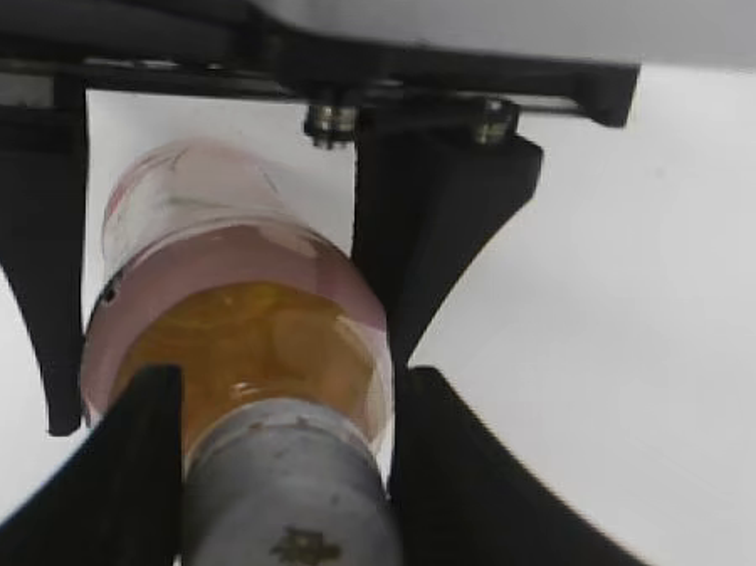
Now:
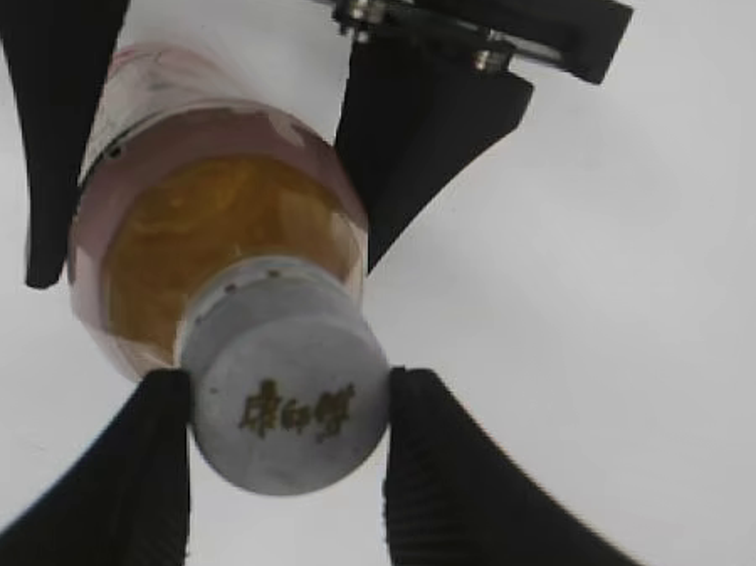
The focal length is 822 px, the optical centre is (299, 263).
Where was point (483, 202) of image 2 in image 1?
[534, 224]
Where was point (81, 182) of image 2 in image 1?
[85, 328]
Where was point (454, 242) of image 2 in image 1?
[510, 270]
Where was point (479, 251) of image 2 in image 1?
[538, 275]
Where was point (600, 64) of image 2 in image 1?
[620, 106]
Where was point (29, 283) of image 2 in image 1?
[52, 431]
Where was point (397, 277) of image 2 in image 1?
[455, 315]
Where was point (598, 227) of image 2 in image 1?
[665, 231]
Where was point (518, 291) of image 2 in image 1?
[587, 310]
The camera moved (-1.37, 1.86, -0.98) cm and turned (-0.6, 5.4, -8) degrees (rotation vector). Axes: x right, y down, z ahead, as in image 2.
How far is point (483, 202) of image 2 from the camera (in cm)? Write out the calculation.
Match in image 1: (534, 224)
Lens distortion: small
Without the rotation = (534, 224) rotated by (0.6, -5.4, 8) degrees = (456, 243)
Parallax in y = 243 − 202 = 41 px
Pixels from centre = 243 − 263 = -20 px
Depth = (focal length × move down − pixels from centre × move ahead) ÷ parallax = (822 × 1.86 − (-20) × (-0.98)) ÷ 41 = (1528.92 − 19.6) ÷ 41 = 1509.32 ÷ 41 = 36.8 cm
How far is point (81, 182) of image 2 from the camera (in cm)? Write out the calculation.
Match in image 1: (85, 328)
Lens distortion: small
Without the rotation = (85, 328) rotated by (0.6, -5.4, 8) degrees = (-6, 284)
Parallax in y = 284 − 182 = 102 px
Pixels from centre = 284 − 263 = 21 px
Depth = (focal length × move down − pixels from centre × move ahead) ÷ parallax = (822 × 1.86 − 21 × (-0.98)) ÷ 102 = (1528.92 − (-20.58)) ÷ 102 = 1549.5 ÷ 102 = 15.2 cm
